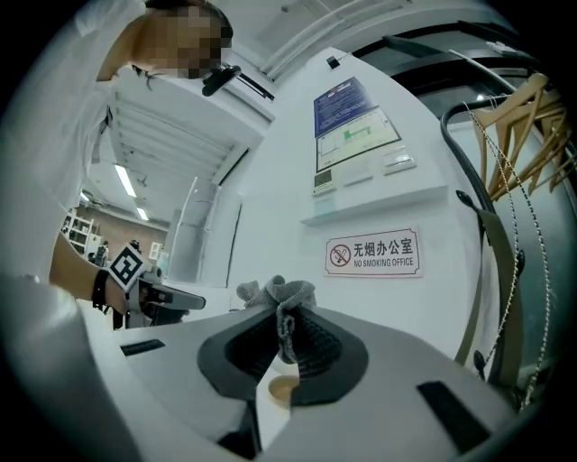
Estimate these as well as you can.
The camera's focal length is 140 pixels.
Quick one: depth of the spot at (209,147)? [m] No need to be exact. about 1.57 m
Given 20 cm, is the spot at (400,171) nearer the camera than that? no
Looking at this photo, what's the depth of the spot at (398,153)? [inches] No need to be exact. about 11 in
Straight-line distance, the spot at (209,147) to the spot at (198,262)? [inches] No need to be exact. about 68 in
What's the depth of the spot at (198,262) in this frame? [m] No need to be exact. about 0.71 m
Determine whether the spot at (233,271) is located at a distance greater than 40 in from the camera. no
